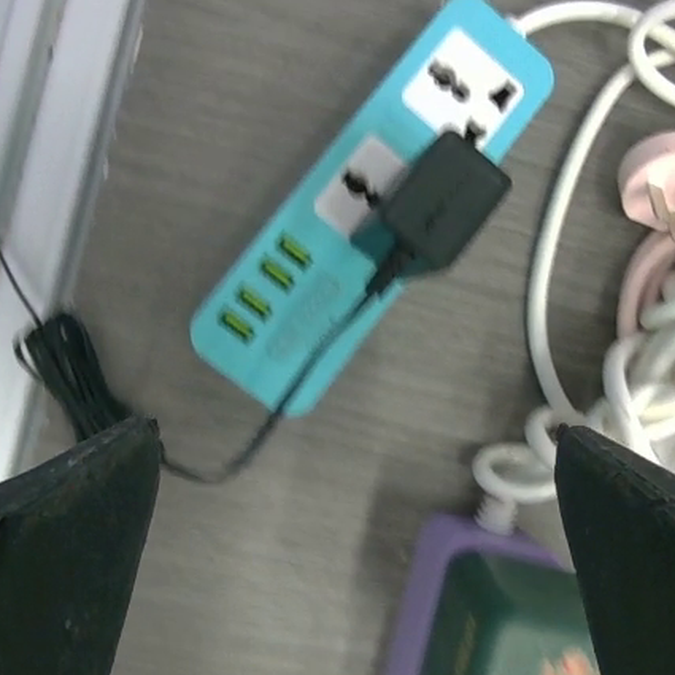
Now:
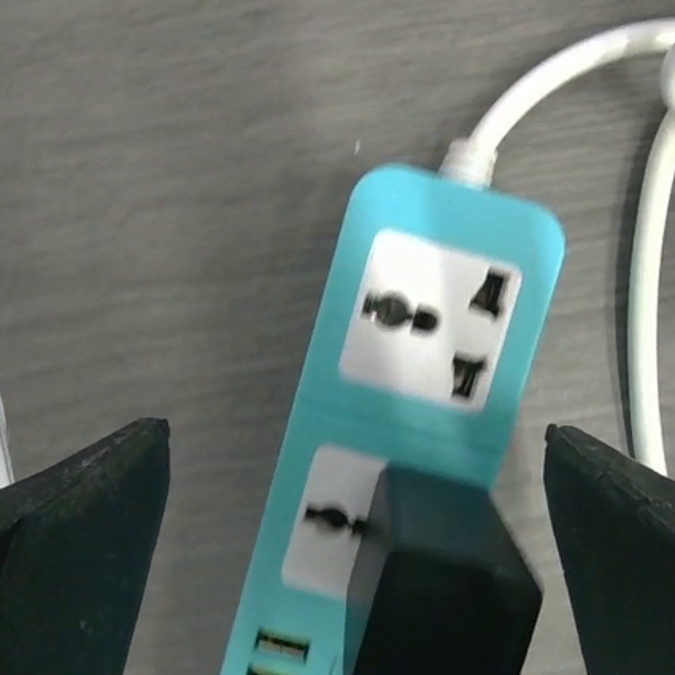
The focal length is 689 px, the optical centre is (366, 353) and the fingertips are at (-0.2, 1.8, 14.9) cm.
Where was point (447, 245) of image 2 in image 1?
[490, 54]
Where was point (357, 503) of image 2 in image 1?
[377, 181]
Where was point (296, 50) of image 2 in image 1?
out of view
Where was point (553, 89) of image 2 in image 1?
[569, 18]
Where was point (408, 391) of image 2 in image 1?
[437, 128]
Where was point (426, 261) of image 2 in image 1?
[475, 58]
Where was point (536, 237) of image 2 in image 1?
[539, 74]
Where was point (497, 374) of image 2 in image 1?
[489, 143]
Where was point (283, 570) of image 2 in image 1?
[315, 203]
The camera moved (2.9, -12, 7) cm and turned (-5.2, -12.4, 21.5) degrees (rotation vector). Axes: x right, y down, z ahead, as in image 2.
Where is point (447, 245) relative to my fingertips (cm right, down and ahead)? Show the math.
In image 1: (490, 54)
Lens distortion: small
Without the rotation = (490, 54) rotated by (5.2, 12.4, -21.5) degrees = (513, -96)
Shift in y = -96 − 245 = -341 px
Pixels from centre = -96 − 353 = -449 px
Depth = (focal length × move down − pixels from centre × move ahead) ÷ shift = (689 × (-12) − (-449) × 7) ÷ (-341) = (-8268 − (-3143)) ÷ (-341) = -5125 ÷ (-341) = 15.0 cm
Right of the camera = (x − centre x) × depth ÷ focal length = (447 − 366) × 15.0 ÷ 689 = 1.8 cm
Down from the camera = (y − centre y) × depth ÷ focal length = (245 − 353) × 15.0 ÷ 689 = -2.4 cm
Offset = (right, down, depth) − fingertips = (1.8, -2.4, 15.0) − (-0.2, 1.8, 14.9) = (2.0, -4.2, 0.1) cm
Between the fingers? no
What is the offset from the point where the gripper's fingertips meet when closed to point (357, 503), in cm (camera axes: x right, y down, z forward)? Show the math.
In image 1: (377, 181)
Lens distortion: small
Without the rotation = (377, 181) rotated by (5.2, 12.4, -21.5) degrees = (448, 90)
Shift in y = 90 − 503 = -413 px
Pixels from centre = 90 − 353 = -263 px
Depth = (focal length × move down − pixels from centre × move ahead) ÷ shift = (689 × (-12) − (-263) × 7) ÷ (-413) = (-8268 − (-1841)) ÷ (-413) = -6427 ÷ (-413) = 15.6 cm
Right of the camera = (x − centre x) × depth ÷ focal length = (357 − 366) × 15.6 ÷ 689 = -0.2 cm
Down from the camera = (y − centre y) × depth ÷ focal length = (503 − 353) × 15.6 ÷ 689 = 3.4 cm
Offset = (right, down, depth) − fingertips = (-0.2, 3.4, 15.6) − (-0.2, 1.8, 14.9) = (0.0, 1.6, 0.7) cm
Between the fingers? maybe
